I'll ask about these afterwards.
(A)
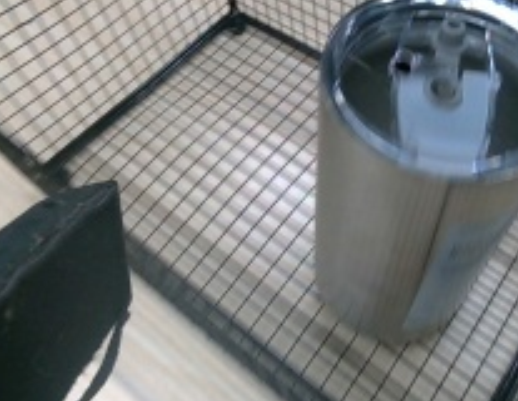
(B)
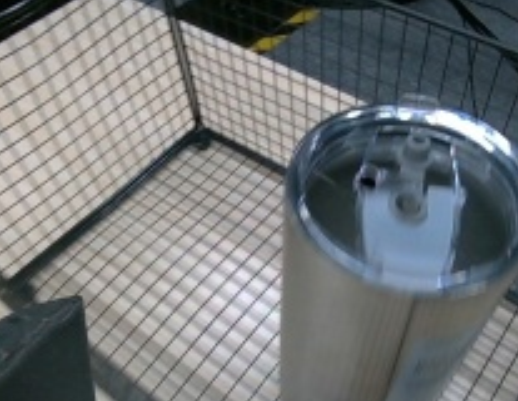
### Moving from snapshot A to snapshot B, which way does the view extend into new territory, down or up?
up

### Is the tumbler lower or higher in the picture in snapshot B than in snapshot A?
lower

